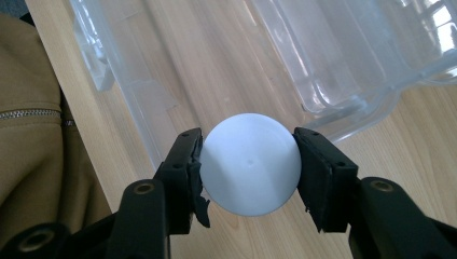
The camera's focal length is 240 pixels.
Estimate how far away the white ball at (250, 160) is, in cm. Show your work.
True size ≈ 3.8 cm
Endpoints: (250, 113), (250, 215)
Size in the image = 215 - 113 = 102 px
Depth = focal length * true size / size in the image = 240 * 3.8 / 102 = 8.9 cm
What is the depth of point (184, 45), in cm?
27.3
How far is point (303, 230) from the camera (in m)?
0.256
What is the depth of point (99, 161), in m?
0.262
